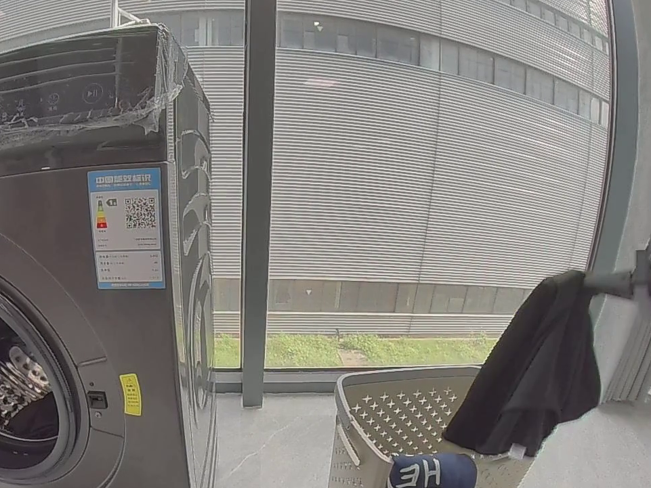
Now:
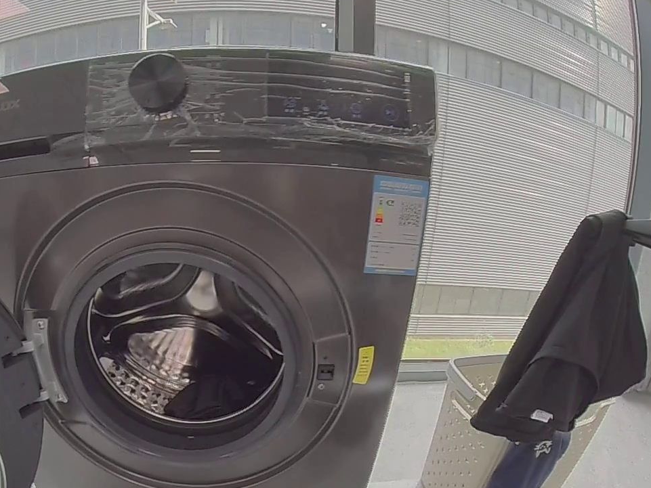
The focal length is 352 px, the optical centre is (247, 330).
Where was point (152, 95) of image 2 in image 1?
out of view
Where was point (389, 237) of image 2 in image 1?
[118, 244]
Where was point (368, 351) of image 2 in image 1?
[131, 379]
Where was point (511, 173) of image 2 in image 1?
[459, 160]
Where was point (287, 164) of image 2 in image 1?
[0, 178]
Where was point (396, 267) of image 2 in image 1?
[136, 280]
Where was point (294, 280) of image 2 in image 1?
[38, 300]
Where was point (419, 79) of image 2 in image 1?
[136, 43]
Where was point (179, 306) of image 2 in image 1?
hidden
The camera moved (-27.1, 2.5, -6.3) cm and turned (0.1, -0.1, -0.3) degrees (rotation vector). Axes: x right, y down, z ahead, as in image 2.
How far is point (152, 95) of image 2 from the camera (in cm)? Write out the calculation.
In image 1: out of view, so can't triangulate
Estimated depth ≈ 29.8 cm
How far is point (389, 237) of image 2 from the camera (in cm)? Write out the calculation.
In image 1: (118, 244)
Lens distortion: too large to triangulate
Estimated depth ≈ 36.6 cm
